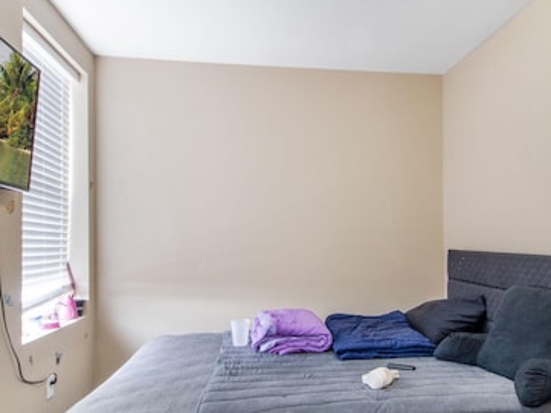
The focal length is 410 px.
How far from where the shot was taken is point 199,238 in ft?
10.6

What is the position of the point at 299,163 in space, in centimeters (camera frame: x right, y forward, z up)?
(21, 331, 33)

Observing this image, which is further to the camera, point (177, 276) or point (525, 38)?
point (177, 276)

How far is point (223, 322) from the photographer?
3188 mm

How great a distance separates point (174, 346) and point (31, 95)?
1553 mm

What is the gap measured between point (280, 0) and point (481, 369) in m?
2.30

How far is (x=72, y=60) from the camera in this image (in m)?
2.95

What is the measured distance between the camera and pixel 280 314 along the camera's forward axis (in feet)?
8.69

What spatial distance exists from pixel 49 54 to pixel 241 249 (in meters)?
1.77

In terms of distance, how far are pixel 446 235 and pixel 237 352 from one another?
6.46 ft

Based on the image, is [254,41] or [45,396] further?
[254,41]

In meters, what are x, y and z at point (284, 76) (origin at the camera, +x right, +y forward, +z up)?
(0.09, 3.36, 1.02)

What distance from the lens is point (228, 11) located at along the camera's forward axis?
8.52 ft

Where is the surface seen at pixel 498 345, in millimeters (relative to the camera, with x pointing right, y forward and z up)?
(1113, 1870, -692)

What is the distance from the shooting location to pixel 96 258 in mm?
3197

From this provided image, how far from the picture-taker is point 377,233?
10.8 feet

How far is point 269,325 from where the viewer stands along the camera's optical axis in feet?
8.19

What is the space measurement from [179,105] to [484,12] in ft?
7.26

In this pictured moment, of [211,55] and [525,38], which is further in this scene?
[211,55]

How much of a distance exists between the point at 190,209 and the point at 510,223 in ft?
7.51

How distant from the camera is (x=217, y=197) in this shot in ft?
10.7
